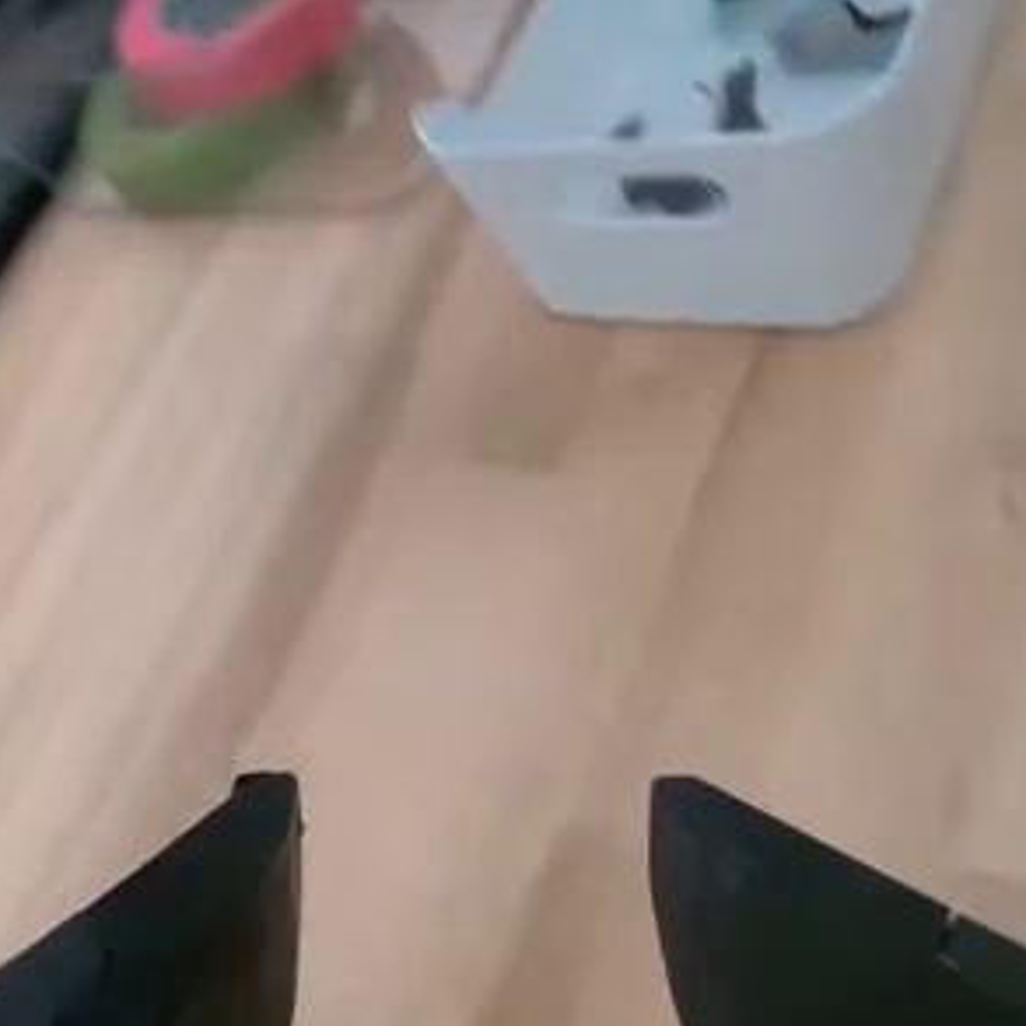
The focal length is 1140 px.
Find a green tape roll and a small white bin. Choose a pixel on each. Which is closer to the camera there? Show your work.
Green tape roll: pixel (180, 169), depth ≈ 50.6 cm
Small white bin: pixel (695, 159), depth ≈ 28.9 cm
Compare the depths: 28.9 < 50.6
Closer to the camera: small white bin
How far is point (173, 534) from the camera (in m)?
0.425
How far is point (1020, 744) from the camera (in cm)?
26.2
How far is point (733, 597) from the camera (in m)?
0.311
